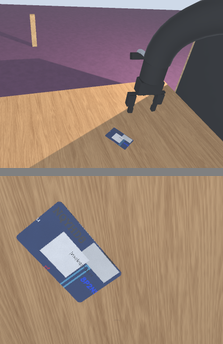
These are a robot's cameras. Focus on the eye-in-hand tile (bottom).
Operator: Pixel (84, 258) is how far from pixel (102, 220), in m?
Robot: approximately 0.04 m
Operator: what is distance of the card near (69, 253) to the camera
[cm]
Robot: approximately 27 cm
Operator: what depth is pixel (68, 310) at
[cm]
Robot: approximately 30 cm
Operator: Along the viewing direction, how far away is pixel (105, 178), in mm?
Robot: approximately 242 mm
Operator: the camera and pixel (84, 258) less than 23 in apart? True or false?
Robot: true
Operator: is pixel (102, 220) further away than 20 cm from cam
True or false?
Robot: true
